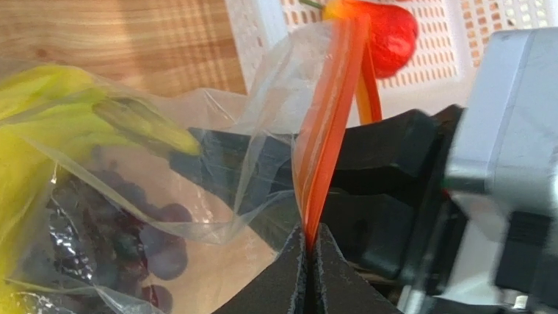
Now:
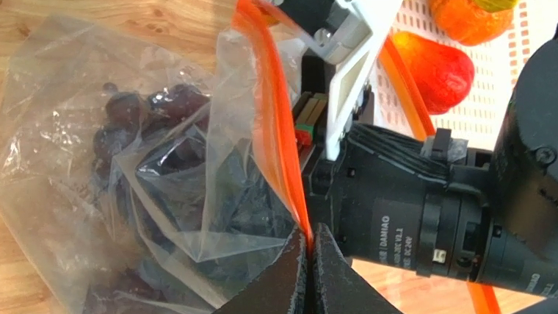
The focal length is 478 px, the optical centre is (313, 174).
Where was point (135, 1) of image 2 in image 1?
[12, 46]
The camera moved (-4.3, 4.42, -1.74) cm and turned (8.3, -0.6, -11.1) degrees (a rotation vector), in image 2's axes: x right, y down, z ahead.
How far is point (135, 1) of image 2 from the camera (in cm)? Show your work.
Match in image 1: (12, 46)
Lens distortion: small
With the camera's turn undone = (12, 46) rotated by (-8.3, 0.6, 11.1) degrees = (52, 66)
Disparity in x = 52 − 135 = -83 px
Pixels from centre = 52 − 313 = -261 px
Depth = (focal length × move right − pixels from centre × move ahead) / disparity = (478 × (-4.3) − (-261) × (-1.74)) / (-83) = (-2055.4 − 454.14) / (-83) = -2509.54 / (-83) = 30.2 cm
